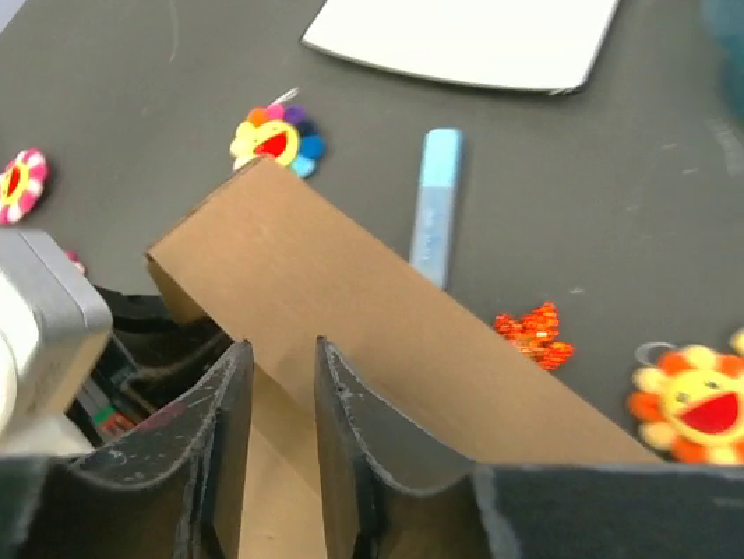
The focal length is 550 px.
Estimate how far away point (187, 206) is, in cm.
44.0
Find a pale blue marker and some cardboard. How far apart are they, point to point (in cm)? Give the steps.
Pale blue marker: pixel (441, 155), depth ≈ 37.4 cm
Cardboard: pixel (264, 259), depth ≈ 19.0 cm
Difference across the image ≈ 13.5 cm
Depth difference = 37.4 - 19.0 = 18.4 cm
Distance = sqrt(difference across the image^2 + depth difference^2) = sqrt(13.5^2 + 18.4^2) = 22.8 cm
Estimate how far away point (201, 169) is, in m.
0.449
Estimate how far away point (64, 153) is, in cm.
50.0
